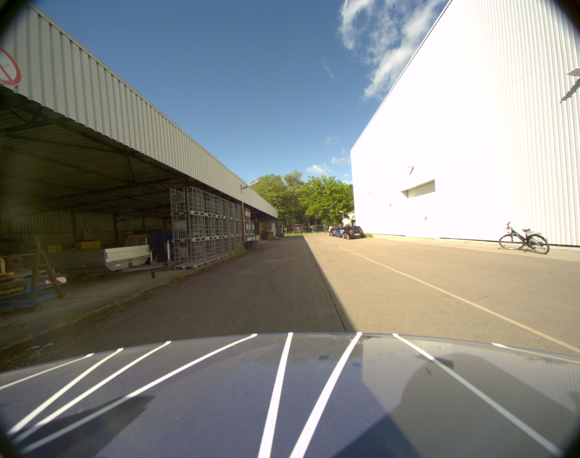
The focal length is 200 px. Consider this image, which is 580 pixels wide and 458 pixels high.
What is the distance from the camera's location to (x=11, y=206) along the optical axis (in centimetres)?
1321

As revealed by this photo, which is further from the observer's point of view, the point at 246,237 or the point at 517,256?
the point at 246,237

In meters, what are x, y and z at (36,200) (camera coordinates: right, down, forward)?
(-16.33, -1.98, 13.08)

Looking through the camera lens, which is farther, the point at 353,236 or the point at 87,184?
the point at 353,236

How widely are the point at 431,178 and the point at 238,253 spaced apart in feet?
48.9

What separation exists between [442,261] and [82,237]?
25.8 m

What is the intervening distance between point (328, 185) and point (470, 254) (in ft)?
158

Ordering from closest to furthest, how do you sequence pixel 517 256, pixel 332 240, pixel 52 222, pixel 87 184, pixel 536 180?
pixel 517 256, pixel 536 180, pixel 87 184, pixel 52 222, pixel 332 240

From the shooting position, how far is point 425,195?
1688cm

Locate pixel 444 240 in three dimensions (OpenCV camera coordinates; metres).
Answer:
(10.72, 0.63, 14.20)

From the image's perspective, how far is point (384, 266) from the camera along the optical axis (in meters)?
8.36

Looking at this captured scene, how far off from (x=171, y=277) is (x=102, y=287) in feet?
6.65

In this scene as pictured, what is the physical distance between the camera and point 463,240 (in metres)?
12.5

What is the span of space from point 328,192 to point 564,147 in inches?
1711

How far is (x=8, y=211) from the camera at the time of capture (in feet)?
43.1

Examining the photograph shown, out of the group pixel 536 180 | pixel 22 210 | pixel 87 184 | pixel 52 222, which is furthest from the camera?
pixel 52 222

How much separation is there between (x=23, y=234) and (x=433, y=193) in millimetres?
29450

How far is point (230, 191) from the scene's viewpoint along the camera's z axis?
43.7ft

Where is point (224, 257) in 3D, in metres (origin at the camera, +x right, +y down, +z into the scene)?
(-3.80, 1.47, 11.64)

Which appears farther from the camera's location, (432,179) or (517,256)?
(432,179)

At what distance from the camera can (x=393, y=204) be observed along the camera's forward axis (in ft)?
70.3

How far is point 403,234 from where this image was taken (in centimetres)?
1959

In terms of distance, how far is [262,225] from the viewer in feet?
113
